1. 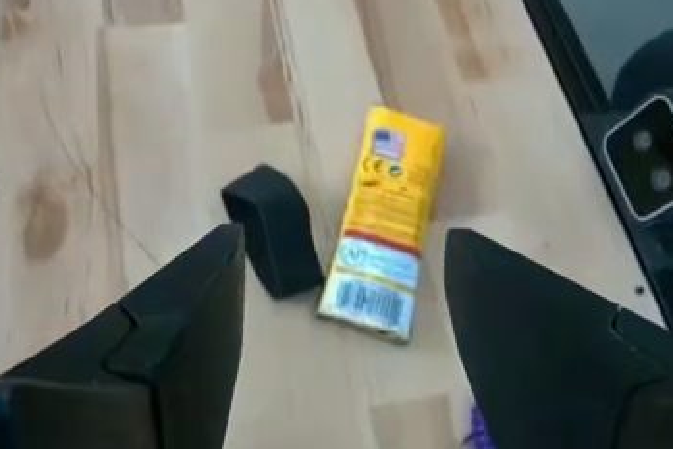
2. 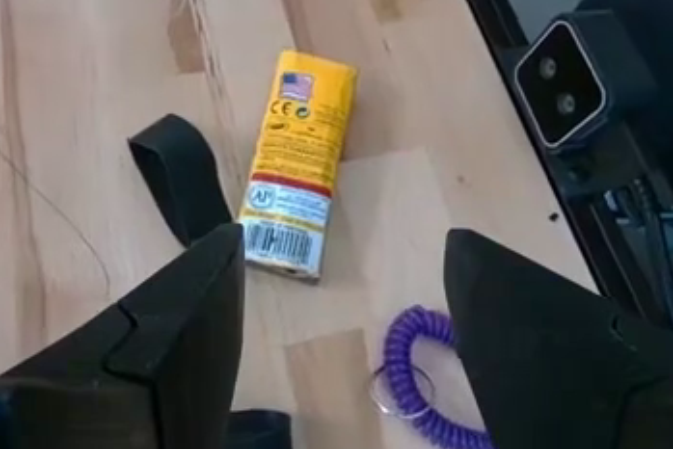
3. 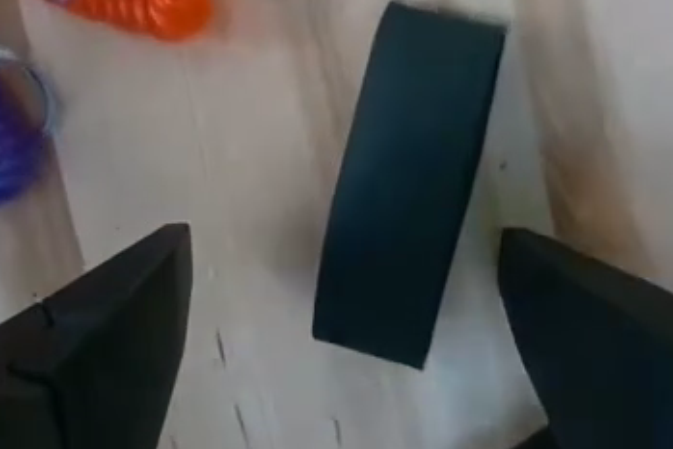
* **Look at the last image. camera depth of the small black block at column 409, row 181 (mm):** 100
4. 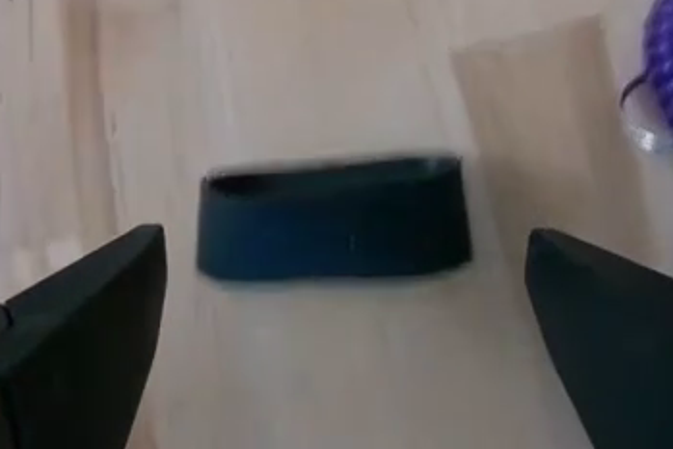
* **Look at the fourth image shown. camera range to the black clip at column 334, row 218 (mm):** 116
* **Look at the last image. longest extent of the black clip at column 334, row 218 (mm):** 53
